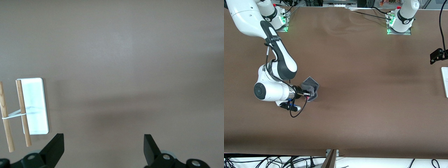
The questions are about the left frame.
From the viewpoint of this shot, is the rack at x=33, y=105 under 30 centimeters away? No.
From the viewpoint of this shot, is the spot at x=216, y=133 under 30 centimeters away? No.
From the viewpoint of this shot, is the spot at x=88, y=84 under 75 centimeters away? Yes.
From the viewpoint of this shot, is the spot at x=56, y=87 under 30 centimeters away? No.
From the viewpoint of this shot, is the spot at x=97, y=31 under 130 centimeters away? Yes.
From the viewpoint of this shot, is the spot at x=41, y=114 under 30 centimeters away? No.
